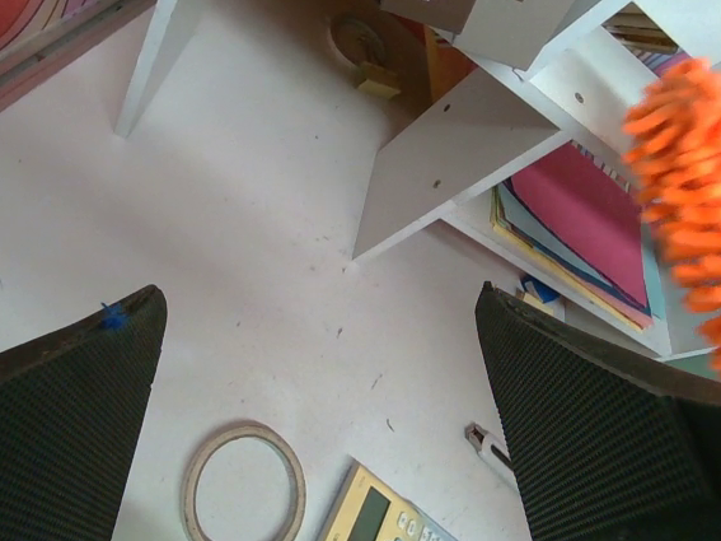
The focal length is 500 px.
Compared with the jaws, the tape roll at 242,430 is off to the left.
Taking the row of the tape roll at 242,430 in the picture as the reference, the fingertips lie above it.
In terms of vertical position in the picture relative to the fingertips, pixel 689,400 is further down.
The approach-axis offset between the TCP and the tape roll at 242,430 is 44mm.
